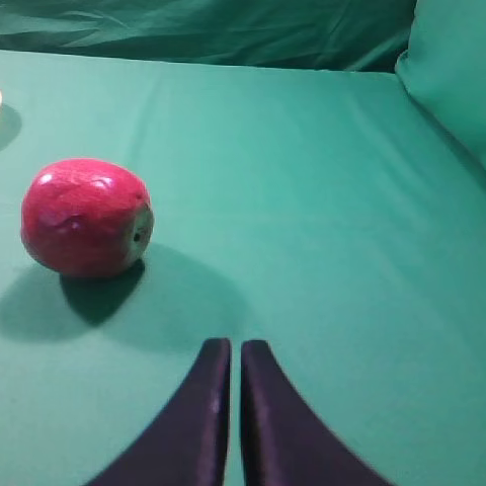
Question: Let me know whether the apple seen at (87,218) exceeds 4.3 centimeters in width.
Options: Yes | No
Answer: Yes

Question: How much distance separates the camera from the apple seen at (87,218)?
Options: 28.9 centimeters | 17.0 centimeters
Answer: 28.9 centimeters

